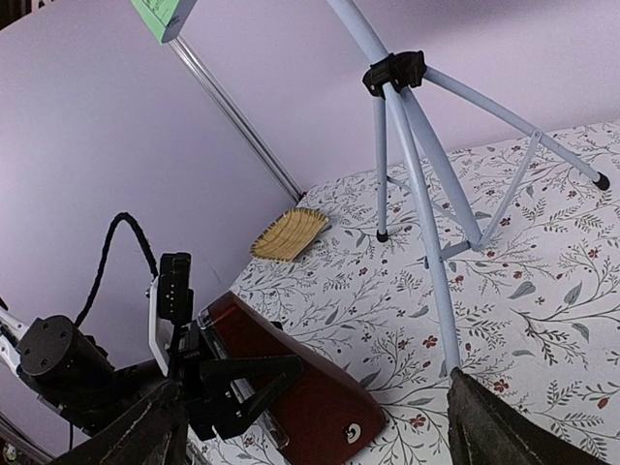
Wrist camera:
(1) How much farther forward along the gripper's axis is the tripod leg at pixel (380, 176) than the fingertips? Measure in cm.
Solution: approximately 33.8 cm
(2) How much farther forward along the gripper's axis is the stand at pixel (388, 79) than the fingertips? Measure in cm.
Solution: approximately 22.0 cm
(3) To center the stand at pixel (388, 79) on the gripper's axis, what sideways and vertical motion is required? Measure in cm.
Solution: 6.5 cm right / 9.4 cm up
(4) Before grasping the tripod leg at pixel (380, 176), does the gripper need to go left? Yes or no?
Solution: no
